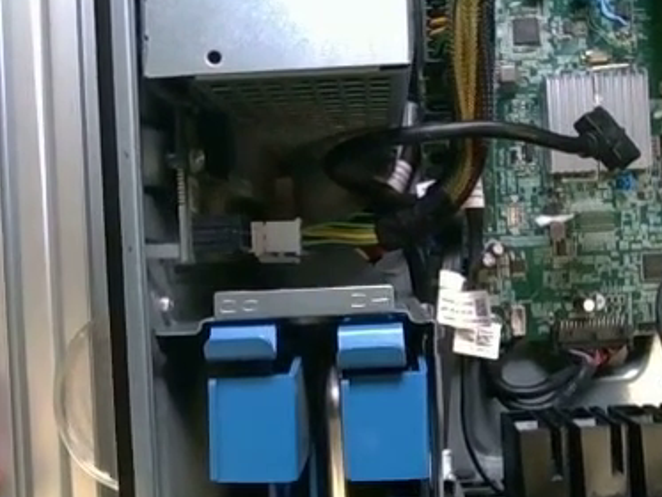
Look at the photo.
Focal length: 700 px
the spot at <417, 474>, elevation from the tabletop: 16 cm
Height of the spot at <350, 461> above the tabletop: 16 cm
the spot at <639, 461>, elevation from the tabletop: 9 cm
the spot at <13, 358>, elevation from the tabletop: 0 cm
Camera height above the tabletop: 32 cm
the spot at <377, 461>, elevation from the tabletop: 16 cm
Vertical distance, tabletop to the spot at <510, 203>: 2 cm
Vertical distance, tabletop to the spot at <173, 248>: 15 cm
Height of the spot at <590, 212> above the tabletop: 2 cm
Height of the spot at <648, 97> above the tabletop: 3 cm
